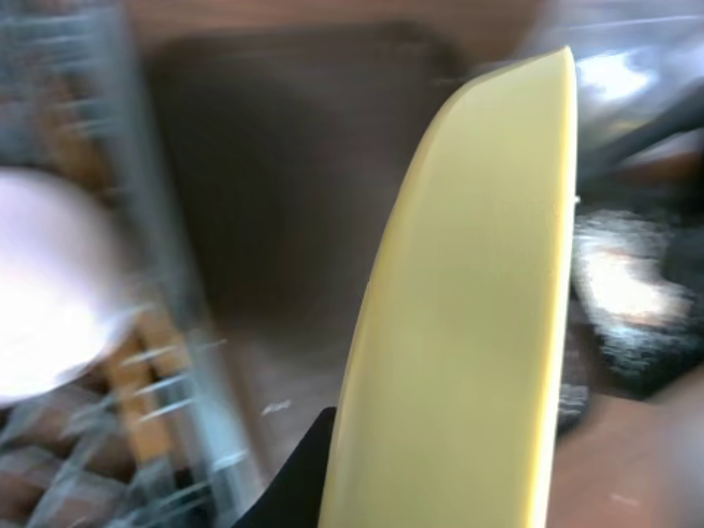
Prompt: In this picture, how far from the camera is point column 423, row 399? [centimetres] Reply in plain English.
Response: 6.5 cm or so.

Prompt: Compute the depth of point column 596, row 75 in camera coordinates. [centimetres] Reply in plain English.
Response: Maybe 51.2 cm.

Prompt: depth of point column 319, row 131 relative to point column 546, row 241, how much more
[centimetres] Reply in plain English.
Response: Estimated 33.8 cm.

